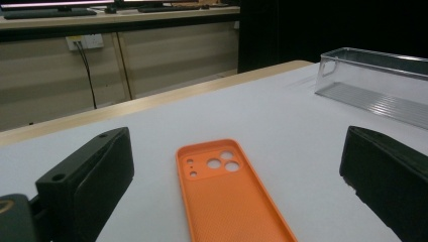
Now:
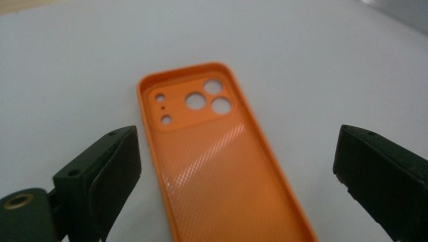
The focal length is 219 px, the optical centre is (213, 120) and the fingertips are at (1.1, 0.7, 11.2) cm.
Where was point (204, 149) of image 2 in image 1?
[218, 192]
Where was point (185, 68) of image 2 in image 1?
[207, 143]
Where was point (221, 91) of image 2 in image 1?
[232, 157]
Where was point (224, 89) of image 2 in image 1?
[234, 156]
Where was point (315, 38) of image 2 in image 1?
[304, 124]
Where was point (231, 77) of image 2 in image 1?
[239, 147]
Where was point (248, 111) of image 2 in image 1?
[251, 168]
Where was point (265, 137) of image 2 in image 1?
[264, 185]
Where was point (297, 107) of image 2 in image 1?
[289, 167]
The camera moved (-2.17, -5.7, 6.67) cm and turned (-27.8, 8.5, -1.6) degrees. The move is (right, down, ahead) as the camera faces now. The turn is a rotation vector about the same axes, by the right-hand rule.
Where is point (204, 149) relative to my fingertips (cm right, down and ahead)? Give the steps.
Same point in image 1: (218, 192)
Lens distortion: small
With the camera's turn undone = (218, 192) rotated by (27.8, -8.5, 1.6) degrees = (185, 83)
Disparity in y = 83 - 149 = -66 px
Pixels from centre = 83 - 120 = -37 px
Depth = (focal length * move down - pixels from centre * move ahead) / disparity = (219 * (-5.7) - (-37) * 6.67) / (-66) = (-1248.3 - (-246.79)) / (-66) = -1001.51 / (-66) = 15.2 cm
Right of the camera = (x - centre x) * depth / focal length = (204 - 213) * 15.2 / 219 = -0.6 cm
Down from the camera = (y - centre y) * depth / focal length = (149 - 120) * 15.2 / 219 = 2.0 cm
From the fingertips = (right, down, depth) - fingertips = (-0.6, 2.0, 15.2) - (1.1, 0.7, 11.2) = (-1.7, 1.3, 4.0) cm
Would the fingertips close on that exact spot? no
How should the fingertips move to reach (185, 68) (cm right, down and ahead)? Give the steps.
Same point in image 1: (207, 143)
Lens distortion: small
With the camera's turn undone = (207, 143) rotated by (27.8, -8.5, 1.6) degrees = (173, 31)
Disparity in y = 31 - 68 = -37 px
Pixels from centre = 31 - 120 = -89 px
Depth = (focal length * move down - pixels from centre * move ahead) / disparity = (219 * (-5.7) - (-89) * 6.67) / (-37) = (-1248.3 - (-593.63)) / (-37) = -654.67 / (-37) = 17.7 cm
Right of the camera = (x - centre x) * depth / focal length = (185 - 213) * 17.7 / 219 = -2.3 cm
Down from the camera = (y - centre y) * depth / focal length = (68 - 120) * 17.7 / 219 = -4.2 cm
From the fingertips = (right, down, depth) - fingertips = (-2.3, -4.2, 17.7) - (1.1, 0.7, 11.2) = (-3.4, -4.9, 6.5) cm
Would the fingertips close on that exact spot? no
